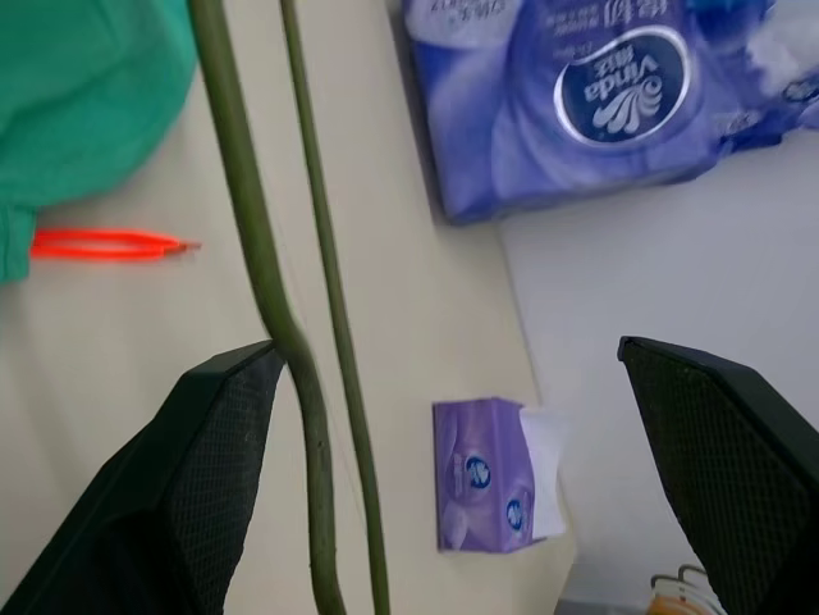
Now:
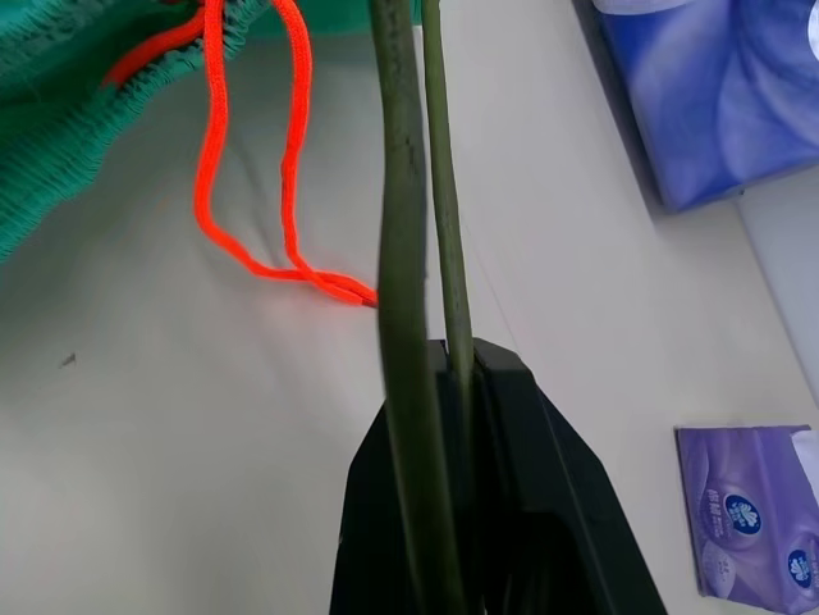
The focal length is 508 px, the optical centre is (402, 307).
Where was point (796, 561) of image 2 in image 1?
[512, 509]
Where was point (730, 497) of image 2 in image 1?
[470, 459]
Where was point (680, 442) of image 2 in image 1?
[436, 416]
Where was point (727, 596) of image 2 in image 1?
[459, 547]
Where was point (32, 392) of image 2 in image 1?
out of view
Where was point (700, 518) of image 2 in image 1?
[445, 480]
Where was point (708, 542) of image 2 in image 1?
[449, 501]
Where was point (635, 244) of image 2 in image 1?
[417, 240]
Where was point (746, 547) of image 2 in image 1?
[478, 501]
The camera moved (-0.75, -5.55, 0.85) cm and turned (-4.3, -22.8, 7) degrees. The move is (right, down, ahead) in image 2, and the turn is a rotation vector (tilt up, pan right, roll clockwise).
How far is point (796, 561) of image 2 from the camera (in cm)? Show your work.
Same point in image 1: (512, 509)
Lens distortion: small
Without the rotation = (512, 509) rotated by (4.3, 22.8, -7) degrees = (778, 470)
Disparity in y = 470 - 561 = -91 px
Pixels from centre = 470 - 307 = 163 px
Depth = (focal length × move down - pixels from centre × move ahead) / disparity = (508 × (-5.55) - 163 × 0.85) / (-91) = (-2819.4 - 138.55) / (-91) = -2957.95 / (-91) = 32.5 cm
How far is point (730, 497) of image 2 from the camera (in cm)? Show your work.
Same point in image 1: (470, 459)
Lens distortion: small
Without the rotation = (470, 459) rotated by (4.3, 22.8, -7) degrees = (715, 414)
Disparity in y = 414 - 497 = -83 px
Pixels from centre = 414 - 307 = 107 px
Depth = (focal length × move down - pixels from centre × move ahead) / disparity = (508 × (-5.55) - 107 × 0.85) / (-83) = (-2819.4 - 90.95) / (-83) = -2910.35 / (-83) = 35.1 cm
